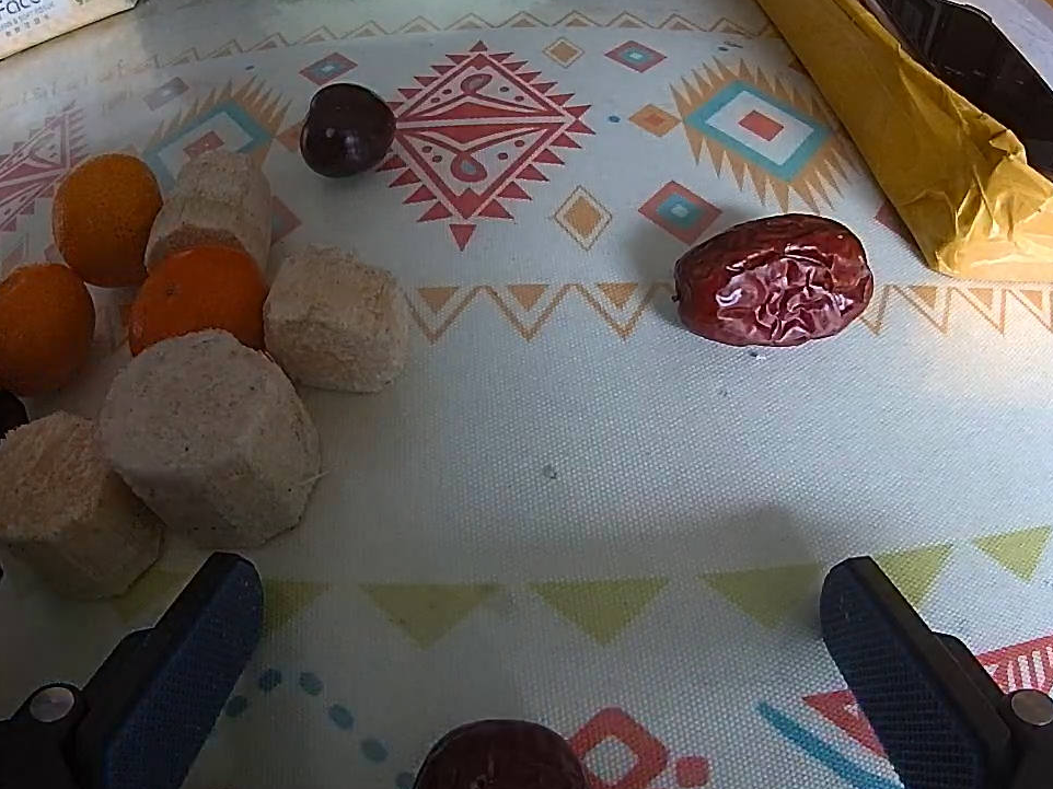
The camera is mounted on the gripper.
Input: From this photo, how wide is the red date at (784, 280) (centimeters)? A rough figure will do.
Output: 3 centimeters.
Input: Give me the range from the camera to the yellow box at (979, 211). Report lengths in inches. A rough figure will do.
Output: 5 inches.
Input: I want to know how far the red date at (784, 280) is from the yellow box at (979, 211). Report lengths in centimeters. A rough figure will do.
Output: 6 centimeters.
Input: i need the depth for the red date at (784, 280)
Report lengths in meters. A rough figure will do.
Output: 0.13 meters.
